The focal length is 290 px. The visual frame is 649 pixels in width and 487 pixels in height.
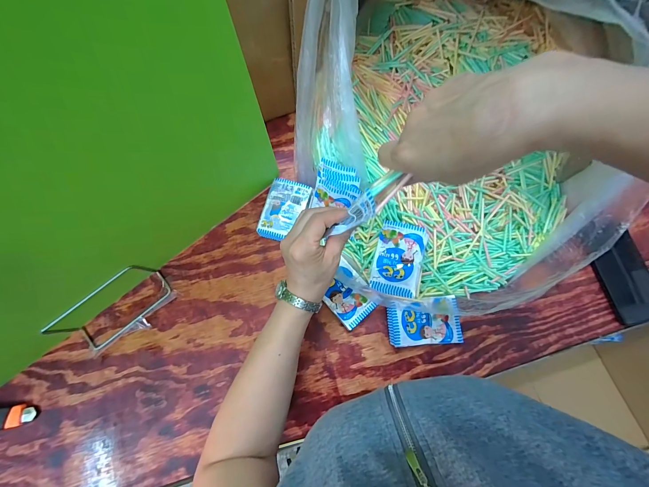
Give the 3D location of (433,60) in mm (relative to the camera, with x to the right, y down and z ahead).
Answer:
(182, -305, 477)

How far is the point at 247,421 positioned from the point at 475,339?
1.203 ft

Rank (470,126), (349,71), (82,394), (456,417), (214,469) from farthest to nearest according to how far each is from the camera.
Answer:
(82,394)
(349,71)
(214,469)
(456,417)
(470,126)

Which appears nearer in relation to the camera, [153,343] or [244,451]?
[244,451]

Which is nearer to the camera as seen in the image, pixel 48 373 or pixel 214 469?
pixel 214 469

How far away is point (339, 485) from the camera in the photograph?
208 millimetres

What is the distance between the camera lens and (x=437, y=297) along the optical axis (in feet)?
1.495

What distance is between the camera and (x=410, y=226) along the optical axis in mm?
460

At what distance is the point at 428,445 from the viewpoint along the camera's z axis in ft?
0.707

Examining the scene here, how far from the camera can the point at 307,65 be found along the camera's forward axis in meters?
0.390

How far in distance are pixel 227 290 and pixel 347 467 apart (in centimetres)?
34.0

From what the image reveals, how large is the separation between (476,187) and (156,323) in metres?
0.579

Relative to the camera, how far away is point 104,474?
43.0 cm

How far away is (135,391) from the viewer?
457mm

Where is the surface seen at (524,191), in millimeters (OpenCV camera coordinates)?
(329, -85, 471)

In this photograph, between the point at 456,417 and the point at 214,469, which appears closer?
the point at 456,417

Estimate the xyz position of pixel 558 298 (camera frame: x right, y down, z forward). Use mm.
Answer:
(398, 93, 488)

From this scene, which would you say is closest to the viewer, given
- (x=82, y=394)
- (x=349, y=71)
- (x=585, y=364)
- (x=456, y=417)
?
(x=456, y=417)

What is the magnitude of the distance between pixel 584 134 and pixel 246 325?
46.4 cm

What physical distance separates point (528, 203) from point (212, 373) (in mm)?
582

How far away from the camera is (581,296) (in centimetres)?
48.5

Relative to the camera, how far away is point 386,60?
1.589ft

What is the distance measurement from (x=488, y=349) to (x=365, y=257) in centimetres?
24.5
